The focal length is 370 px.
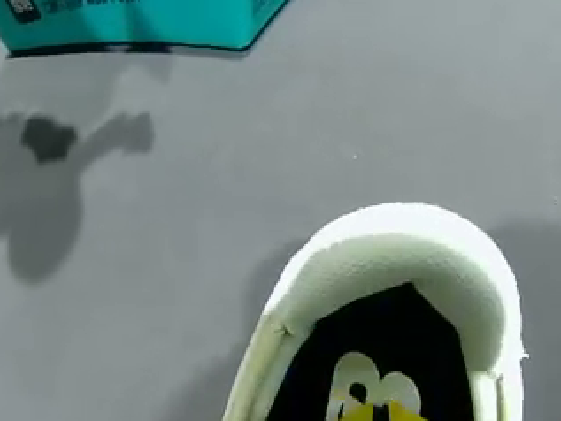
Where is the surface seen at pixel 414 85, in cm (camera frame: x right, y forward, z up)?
(8.2, 22.4, 8.4)

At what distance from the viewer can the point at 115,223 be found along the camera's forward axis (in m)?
0.21

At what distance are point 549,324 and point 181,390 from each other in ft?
0.62

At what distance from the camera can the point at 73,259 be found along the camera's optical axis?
0.21 meters

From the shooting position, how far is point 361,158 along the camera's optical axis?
20.4 centimetres

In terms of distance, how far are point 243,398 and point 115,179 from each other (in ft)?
0.61

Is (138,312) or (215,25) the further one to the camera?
(215,25)

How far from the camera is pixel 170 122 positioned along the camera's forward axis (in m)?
0.24

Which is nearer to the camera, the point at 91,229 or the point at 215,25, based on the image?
the point at 91,229

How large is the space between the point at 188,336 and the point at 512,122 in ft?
0.75

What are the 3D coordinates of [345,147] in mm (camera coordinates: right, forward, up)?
(36, 209, 36)

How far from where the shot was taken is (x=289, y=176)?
0.674ft

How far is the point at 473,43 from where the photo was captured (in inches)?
9.48

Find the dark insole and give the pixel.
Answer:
[374,338]

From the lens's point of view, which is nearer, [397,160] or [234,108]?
[397,160]

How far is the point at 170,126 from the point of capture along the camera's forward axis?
237 mm

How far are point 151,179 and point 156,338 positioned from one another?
0.09 metres

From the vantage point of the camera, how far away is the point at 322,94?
22.9 cm

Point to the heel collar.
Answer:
[400, 244]
